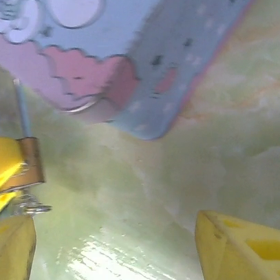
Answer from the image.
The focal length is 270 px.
Is the padlock at column 30, row 160 left or right of the gripper, and by how much (m)? No need to be exact. Probably 0.04 meters left.
Looking at this photo, what's the depth of the padlock at column 30, row 160 (m)? No need to be exact. Roughly 0.14 meters.
